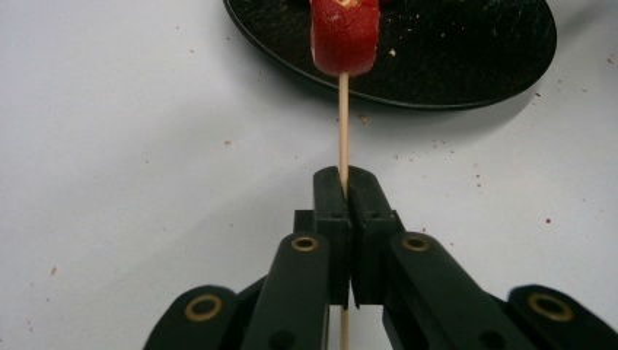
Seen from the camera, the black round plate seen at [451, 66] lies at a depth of 180 mm.
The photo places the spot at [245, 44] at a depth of 191 mm.
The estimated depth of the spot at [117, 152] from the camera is 146 mm.
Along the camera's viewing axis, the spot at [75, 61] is 171 mm out.
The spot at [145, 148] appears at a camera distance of 149 mm.
